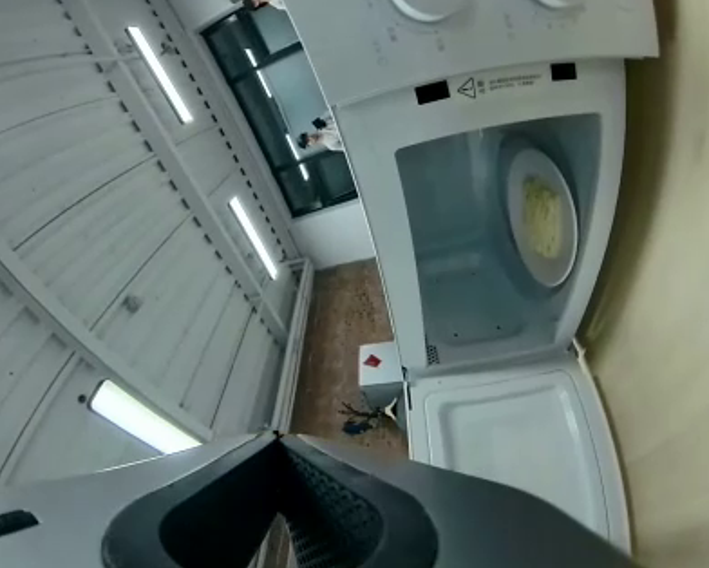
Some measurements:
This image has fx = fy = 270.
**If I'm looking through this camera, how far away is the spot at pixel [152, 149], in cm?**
Somewhere near 210.2 centimeters.

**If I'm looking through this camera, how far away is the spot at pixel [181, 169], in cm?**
Somewhere near 229.1 centimeters.

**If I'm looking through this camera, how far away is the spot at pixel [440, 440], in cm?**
Somewhere near 29.9 centimeters.

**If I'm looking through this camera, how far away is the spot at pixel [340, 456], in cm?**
Somewhere near 8.4 centimeters.

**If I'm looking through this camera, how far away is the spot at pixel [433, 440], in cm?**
Somewhere near 29.9 centimeters.

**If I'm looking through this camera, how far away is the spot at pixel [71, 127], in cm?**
Somewhere near 124.1 centimeters.

